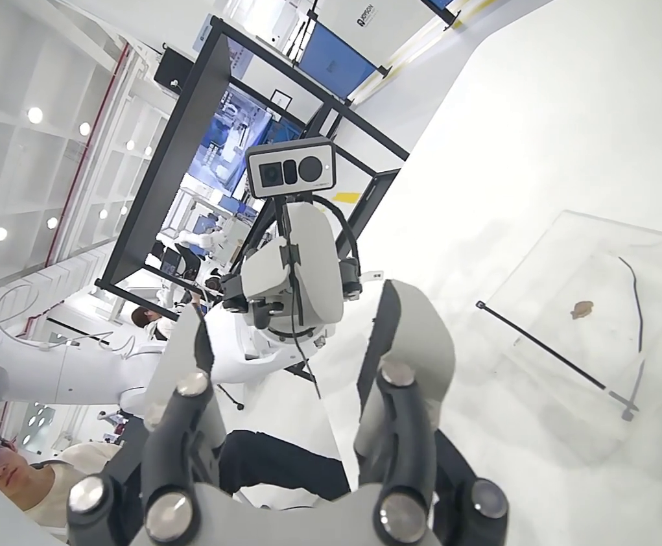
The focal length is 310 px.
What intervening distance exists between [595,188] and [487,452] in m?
0.205

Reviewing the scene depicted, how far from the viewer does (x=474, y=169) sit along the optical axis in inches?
15.05

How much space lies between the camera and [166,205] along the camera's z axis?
98.2 centimetres

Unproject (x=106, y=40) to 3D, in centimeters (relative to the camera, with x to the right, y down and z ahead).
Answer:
(-222.8, -232.5, 287.3)

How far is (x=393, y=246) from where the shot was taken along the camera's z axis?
460 mm

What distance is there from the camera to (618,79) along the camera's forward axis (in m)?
0.261

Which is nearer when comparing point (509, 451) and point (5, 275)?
point (509, 451)

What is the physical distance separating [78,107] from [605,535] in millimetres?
4369

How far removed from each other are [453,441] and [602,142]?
0.256 metres

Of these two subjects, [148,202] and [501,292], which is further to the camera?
[148,202]

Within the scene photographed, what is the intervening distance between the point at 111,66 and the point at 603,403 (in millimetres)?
4450

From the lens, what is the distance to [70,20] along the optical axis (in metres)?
2.357

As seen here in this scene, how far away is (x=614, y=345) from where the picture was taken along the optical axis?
0.185 meters

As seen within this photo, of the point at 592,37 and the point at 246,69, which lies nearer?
the point at 592,37

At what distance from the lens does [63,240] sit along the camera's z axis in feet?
11.161

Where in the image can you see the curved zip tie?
(637, 311)

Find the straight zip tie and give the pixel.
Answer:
(544, 347)

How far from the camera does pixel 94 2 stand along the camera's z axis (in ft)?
6.446

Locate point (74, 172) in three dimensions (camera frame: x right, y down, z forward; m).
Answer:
(-2.973, -1.163, 3.359)
